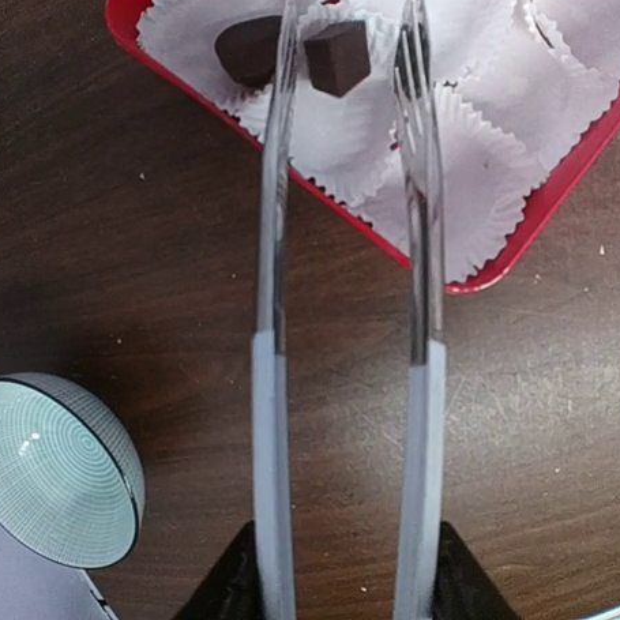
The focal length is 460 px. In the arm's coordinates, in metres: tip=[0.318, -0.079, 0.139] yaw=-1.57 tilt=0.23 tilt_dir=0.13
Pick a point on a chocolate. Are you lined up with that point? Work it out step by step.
Chocolate: at (337, 51)
Spot straight below the gripper: (355, 363)
Offset right in the image ≈ -0.006 m
Offset up in the image ≈ 0.137 m
Image right, in the arm's axes = (cos(yaw), sin(yaw)) = (cos(-1.57), sin(-1.57)) = (0.001, -1.000)
Image up, in the arm's axes = (-sin(yaw), cos(yaw)) = (1.000, 0.001)
Move = offset right · image right + offset up · image up = -0.006 · (0.001, -1.000) + 0.137 · (1.000, 0.001) = (0.137, 0.006) m
New position = tip + move = (0.318, -0.079) + (0.137, 0.006) = (0.455, -0.073) m
Distance to move = √(0.137² + 0.006²) = 0.137 m
Lined up (within 0.02 m)? 0.137 ≥ 0.02, so no
